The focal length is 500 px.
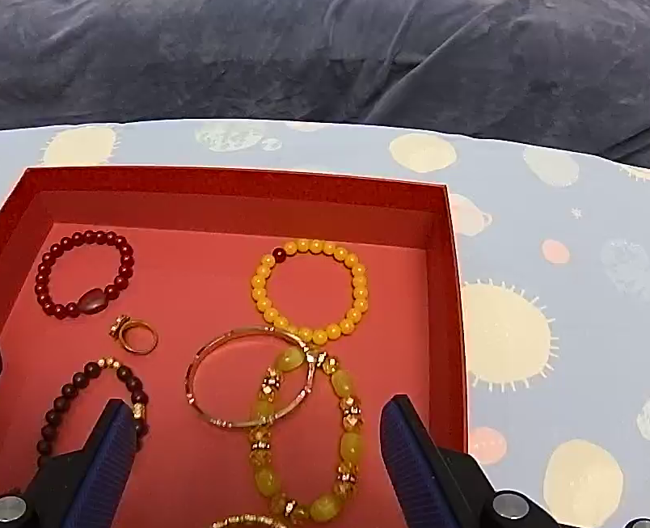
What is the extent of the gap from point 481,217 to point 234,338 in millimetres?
169

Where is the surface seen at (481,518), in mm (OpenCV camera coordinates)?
(29, 43, 76)

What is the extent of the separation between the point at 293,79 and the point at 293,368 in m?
0.588

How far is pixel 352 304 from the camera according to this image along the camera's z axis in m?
0.257

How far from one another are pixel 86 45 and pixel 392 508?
77.0 centimetres

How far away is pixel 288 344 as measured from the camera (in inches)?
9.57

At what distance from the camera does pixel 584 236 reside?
0.299 metres

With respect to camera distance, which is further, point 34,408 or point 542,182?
point 542,182

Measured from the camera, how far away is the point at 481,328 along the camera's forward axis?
25.4 cm

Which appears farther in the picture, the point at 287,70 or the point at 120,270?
the point at 287,70

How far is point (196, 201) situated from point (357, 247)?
0.093m

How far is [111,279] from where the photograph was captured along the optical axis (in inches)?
10.35

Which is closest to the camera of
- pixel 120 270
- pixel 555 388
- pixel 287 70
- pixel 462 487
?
pixel 462 487

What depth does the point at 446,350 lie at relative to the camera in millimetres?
211

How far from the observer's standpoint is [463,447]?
0.165 m

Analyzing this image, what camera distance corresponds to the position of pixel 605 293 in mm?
270

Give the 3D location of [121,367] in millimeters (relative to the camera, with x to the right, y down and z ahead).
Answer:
(-98, 50, 225)

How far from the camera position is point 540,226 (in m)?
0.302

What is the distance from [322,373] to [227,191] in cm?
10.7

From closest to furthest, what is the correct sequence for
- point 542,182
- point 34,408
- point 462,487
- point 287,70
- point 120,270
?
point 462,487 < point 34,408 < point 120,270 < point 542,182 < point 287,70

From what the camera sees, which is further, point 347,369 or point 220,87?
point 220,87

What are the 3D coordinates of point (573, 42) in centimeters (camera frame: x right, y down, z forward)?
(39.7, -34.3, 66.0)

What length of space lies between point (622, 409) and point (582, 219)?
0.135m
